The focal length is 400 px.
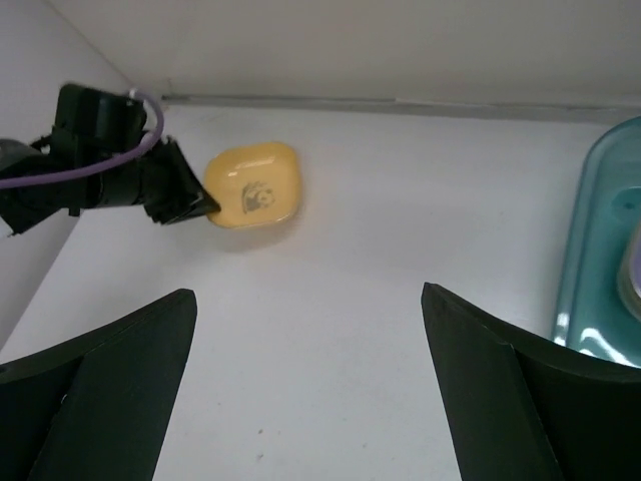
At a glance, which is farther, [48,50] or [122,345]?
[48,50]

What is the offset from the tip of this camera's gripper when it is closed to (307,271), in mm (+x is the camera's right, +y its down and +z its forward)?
(-15, 19, 396)

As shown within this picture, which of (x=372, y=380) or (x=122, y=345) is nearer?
(x=122, y=345)

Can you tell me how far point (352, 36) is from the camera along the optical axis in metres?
0.55

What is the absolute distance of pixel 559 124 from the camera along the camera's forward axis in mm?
513

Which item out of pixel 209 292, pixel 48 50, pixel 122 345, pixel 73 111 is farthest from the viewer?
pixel 48 50

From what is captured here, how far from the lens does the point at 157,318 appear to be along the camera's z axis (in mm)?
115

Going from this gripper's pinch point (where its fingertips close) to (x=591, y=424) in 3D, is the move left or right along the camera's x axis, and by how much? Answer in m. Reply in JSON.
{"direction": "right", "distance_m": 0.044}

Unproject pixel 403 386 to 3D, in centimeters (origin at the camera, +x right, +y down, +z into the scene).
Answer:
(9.0, 16.0, 44.2)

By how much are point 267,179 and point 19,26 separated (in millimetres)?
525

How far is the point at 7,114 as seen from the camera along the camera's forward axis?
2.239 feet

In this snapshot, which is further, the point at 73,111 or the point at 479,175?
the point at 479,175

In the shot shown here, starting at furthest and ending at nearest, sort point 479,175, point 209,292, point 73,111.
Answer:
point 209,292 > point 479,175 > point 73,111

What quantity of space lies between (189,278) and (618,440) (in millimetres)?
608

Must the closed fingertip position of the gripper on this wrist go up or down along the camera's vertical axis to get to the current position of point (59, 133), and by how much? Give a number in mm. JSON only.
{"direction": "up", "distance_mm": 123}

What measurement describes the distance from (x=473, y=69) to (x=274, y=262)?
1.246ft

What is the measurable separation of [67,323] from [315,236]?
453mm

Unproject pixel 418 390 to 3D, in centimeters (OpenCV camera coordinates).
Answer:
(10.6, 16.2, 43.6)

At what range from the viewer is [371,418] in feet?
1.44

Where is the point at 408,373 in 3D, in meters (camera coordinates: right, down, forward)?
(0.097, 0.147, 0.447)

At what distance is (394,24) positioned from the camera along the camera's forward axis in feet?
1.67

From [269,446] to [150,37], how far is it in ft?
2.29

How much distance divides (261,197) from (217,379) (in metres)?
0.26

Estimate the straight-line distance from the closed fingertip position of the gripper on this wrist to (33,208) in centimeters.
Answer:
32.5

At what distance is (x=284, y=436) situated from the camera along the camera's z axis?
0.46 metres

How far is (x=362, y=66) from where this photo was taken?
59.5 cm

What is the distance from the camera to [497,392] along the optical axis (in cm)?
8.7
